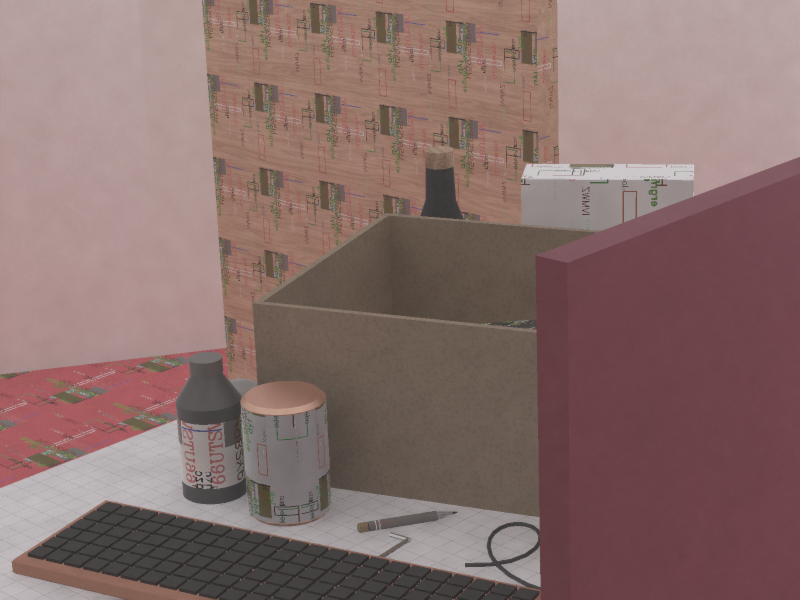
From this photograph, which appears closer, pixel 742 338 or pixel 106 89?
pixel 742 338

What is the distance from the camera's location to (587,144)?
4451 mm

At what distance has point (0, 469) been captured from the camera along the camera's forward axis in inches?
147.98

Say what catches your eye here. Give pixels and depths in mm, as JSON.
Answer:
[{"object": "hex key", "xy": [398, 545], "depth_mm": 1584}]

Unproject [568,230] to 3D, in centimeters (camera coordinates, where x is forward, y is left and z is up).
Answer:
(186.0, -16.6, 6.9)

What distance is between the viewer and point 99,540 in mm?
1583

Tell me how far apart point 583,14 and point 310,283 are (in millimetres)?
2705

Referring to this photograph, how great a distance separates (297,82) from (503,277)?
1793 mm

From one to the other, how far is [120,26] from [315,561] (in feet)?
9.02

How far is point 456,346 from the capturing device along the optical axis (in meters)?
1.61

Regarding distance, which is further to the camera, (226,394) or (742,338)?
(226,394)

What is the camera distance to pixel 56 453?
382.6 centimetres

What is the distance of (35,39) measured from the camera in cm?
406.7

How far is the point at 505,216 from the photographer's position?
10.948ft

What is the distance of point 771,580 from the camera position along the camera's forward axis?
1118 mm

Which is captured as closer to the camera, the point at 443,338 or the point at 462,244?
the point at 443,338

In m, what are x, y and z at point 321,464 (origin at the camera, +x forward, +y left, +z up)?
(1.630, 0.068, -0.142)

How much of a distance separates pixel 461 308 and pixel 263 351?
0.31 metres
